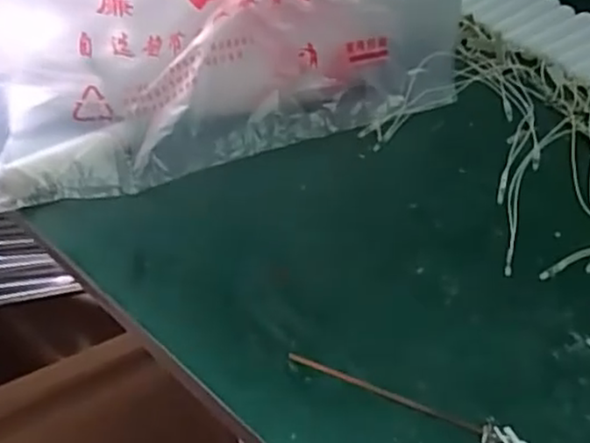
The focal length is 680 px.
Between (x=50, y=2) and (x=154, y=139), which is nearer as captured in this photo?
(x=154, y=139)

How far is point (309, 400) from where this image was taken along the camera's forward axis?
0.33m

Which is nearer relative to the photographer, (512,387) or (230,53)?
(512,387)

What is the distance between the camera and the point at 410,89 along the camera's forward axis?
0.51 m

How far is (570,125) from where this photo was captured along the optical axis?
0.48 metres

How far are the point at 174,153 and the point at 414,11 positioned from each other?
0.645ft

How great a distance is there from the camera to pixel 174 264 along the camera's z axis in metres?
0.41

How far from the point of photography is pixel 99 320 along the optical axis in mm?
1044

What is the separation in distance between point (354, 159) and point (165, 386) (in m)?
0.37

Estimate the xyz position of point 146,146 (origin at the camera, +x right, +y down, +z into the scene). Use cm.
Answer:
(-9.7, -5.0, 46.3)

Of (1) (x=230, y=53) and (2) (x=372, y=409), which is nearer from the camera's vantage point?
(2) (x=372, y=409)

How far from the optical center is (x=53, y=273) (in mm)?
1061

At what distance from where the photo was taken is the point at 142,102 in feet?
1.56

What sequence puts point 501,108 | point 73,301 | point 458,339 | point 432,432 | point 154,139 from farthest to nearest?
point 73,301, point 501,108, point 154,139, point 458,339, point 432,432

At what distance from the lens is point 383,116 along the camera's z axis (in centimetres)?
50.5

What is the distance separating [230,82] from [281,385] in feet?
0.74

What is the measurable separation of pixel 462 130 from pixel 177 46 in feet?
0.70

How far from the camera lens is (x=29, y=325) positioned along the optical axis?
3.424ft

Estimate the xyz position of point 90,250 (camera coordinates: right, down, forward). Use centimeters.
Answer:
(-12.0, 1.7, 41.9)

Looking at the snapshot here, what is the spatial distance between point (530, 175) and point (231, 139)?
0.20 meters

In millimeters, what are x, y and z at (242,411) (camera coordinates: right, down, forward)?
(-24, 90, 327)

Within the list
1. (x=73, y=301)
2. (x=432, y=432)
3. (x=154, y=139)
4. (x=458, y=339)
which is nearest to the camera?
(x=432, y=432)

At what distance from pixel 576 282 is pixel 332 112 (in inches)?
8.29
